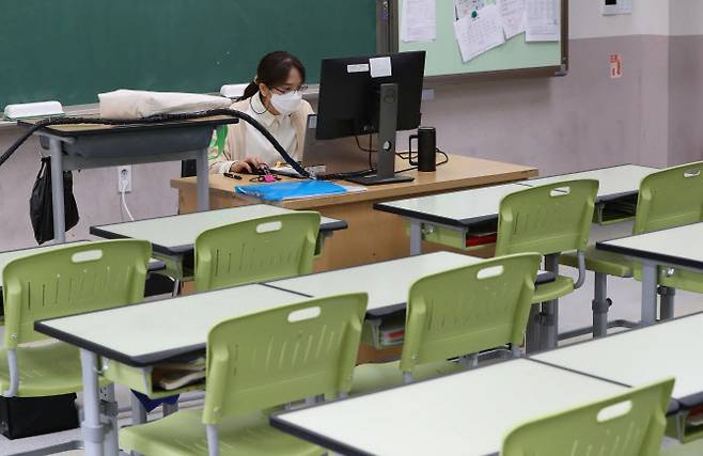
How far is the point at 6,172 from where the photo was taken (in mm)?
9760

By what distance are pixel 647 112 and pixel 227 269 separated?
8197 mm

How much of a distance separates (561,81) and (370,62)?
515 centimetres

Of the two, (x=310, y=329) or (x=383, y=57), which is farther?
(x=383, y=57)

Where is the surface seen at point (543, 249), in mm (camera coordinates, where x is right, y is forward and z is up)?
(650, 7124, -72)

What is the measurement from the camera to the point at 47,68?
9.74 m

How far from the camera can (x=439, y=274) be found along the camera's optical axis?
4.95 metres

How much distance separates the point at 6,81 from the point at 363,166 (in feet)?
6.13

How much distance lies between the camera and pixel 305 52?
11.2 meters

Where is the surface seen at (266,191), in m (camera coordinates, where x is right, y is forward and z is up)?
(-0.32, 7.84, 0.14)

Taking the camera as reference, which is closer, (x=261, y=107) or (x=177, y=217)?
(x=177, y=217)

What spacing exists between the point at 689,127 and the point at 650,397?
34.8 feet

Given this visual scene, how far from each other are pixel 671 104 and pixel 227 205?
21.3ft

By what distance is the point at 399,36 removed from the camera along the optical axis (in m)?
11.6

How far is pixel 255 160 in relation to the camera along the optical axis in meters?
8.59

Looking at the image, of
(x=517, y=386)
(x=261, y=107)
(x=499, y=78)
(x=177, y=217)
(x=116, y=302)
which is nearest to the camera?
(x=517, y=386)

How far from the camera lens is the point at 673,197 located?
24.8 feet

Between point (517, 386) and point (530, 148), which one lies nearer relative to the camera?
point (517, 386)

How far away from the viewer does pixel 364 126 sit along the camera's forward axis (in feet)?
27.5

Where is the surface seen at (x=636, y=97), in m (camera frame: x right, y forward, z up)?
(1.89, 13.93, 0.86)

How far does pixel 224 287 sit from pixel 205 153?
7.58ft

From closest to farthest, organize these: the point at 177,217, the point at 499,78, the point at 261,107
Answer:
the point at 177,217, the point at 261,107, the point at 499,78

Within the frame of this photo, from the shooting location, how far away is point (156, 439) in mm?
4926
